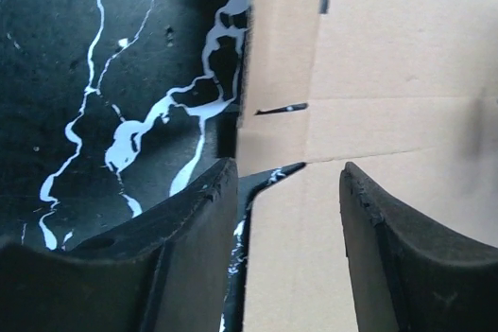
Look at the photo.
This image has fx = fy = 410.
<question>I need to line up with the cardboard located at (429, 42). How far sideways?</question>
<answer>The sideways correction needed to align the end effector with the cardboard located at (429, 42) is 75 mm right.</answer>
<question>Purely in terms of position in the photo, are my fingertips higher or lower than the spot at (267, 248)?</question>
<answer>The fingertips are higher in the photo.</answer>
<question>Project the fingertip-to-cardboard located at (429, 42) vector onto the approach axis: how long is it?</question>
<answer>The approach depth from the fingertips to the cardboard located at (429, 42) is about 89 mm.</answer>
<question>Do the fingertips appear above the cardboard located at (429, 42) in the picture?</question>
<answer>No.</answer>
